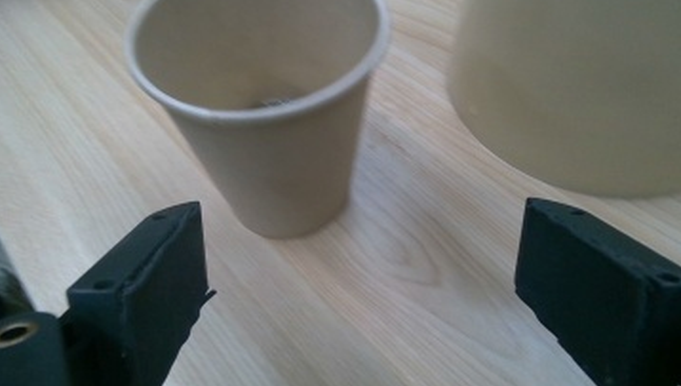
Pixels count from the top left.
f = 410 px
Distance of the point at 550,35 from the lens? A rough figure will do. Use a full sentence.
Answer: In this image, the depth of the point at 550,35 is roughly 137 mm.
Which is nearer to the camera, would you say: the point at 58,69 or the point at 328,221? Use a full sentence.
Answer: From the camera's viewpoint, the closer of the point at 58,69 and the point at 328,221 is the point at 328,221.
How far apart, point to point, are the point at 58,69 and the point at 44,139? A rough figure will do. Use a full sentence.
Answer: The 3D distance between the point at 58,69 and the point at 44,139 comes to 53 mm.
